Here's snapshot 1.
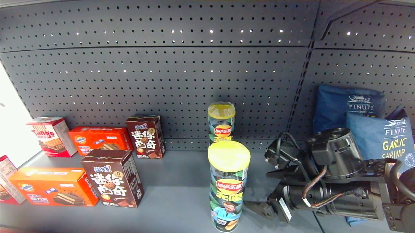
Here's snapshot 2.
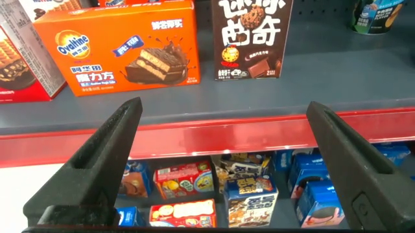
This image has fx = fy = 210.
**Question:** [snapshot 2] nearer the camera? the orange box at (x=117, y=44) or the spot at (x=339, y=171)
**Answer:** The spot at (x=339, y=171)

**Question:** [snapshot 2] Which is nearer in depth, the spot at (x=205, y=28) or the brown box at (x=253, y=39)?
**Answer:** The brown box at (x=253, y=39)

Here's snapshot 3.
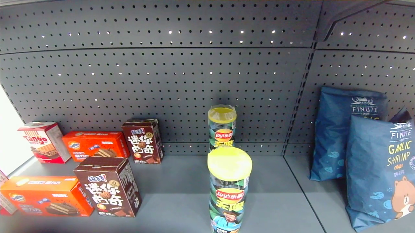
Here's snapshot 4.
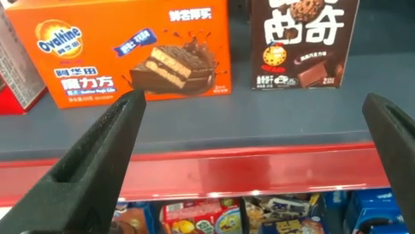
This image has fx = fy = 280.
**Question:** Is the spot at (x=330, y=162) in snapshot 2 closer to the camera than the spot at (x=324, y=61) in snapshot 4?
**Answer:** Yes

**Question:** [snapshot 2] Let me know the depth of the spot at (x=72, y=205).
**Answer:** 6.5cm

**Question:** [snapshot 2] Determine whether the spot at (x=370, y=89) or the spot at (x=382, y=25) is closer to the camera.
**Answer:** The spot at (x=370, y=89)

